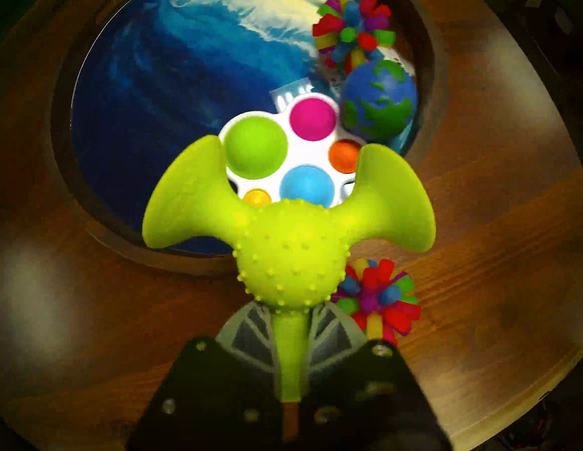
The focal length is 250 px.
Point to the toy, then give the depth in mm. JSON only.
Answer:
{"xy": [284, 258], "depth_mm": 94}

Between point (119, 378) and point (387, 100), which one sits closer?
point (387, 100)

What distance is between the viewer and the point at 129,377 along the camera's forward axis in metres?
0.23

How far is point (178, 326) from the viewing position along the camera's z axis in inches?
9.12

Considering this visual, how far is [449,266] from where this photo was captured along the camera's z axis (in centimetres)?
23.1

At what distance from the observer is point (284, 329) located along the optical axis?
0.345 feet

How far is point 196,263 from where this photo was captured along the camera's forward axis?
0.19 meters

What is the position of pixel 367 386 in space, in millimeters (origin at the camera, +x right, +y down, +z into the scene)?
(21, 45, 62)

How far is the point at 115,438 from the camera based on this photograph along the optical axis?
0.22m

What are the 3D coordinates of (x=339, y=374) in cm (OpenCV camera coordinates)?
(1.4, 4.5, 6.8)

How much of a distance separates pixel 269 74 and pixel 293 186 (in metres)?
0.12

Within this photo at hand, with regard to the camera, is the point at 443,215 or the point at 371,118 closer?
the point at 371,118

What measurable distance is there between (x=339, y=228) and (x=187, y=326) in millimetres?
205

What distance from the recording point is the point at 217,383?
6.4cm

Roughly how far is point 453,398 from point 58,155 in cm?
49.0

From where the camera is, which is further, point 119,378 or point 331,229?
point 119,378

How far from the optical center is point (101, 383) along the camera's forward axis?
0.23 metres

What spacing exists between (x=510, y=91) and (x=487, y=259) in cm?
21.7
